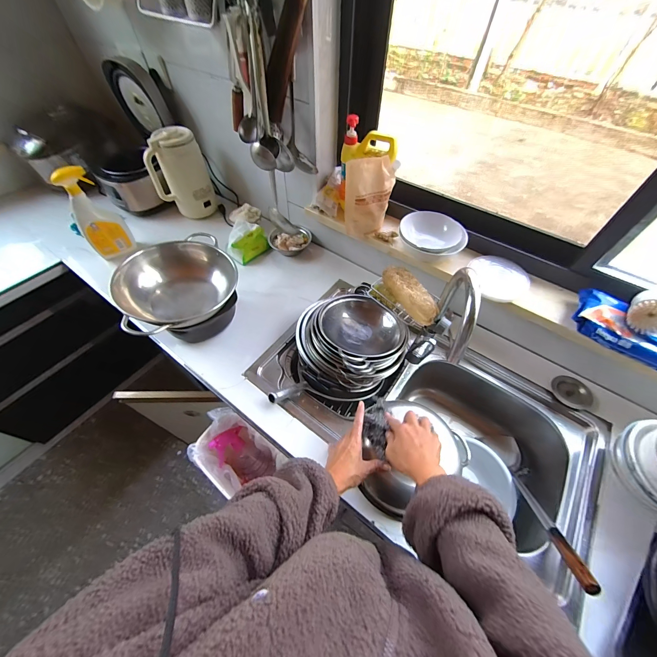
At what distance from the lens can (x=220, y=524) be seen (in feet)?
1.03

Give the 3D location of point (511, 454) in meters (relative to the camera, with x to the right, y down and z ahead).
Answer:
(0.502, 0.346, 0.788)

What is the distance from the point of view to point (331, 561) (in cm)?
27.9

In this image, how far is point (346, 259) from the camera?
3.342ft

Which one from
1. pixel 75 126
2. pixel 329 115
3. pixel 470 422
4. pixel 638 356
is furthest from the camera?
pixel 75 126

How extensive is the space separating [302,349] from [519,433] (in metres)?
0.63

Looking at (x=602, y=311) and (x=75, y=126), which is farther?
(x=75, y=126)

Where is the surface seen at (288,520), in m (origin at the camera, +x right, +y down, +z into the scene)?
(-0.051, 0.246, 0.368)

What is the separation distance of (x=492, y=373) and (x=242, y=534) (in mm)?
712

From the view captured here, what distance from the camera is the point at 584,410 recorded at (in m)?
0.70

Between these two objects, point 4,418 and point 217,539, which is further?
point 4,418

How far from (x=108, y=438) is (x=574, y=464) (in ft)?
5.83

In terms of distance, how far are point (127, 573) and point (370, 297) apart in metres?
0.64

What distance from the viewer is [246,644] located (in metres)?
0.19

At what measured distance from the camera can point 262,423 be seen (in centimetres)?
66.2

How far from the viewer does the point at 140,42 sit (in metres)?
0.94

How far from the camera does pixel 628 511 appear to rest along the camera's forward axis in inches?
22.15

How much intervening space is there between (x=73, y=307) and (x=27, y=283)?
18.7 centimetres

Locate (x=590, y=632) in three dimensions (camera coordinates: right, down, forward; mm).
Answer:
(424, 491, 464)

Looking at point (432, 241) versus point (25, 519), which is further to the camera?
point (25, 519)

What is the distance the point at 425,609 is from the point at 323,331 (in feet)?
1.70

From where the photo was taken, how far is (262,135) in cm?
66.3

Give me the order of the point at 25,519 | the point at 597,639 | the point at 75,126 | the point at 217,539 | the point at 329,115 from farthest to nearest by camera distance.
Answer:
the point at 25,519
the point at 75,126
the point at 329,115
the point at 597,639
the point at 217,539
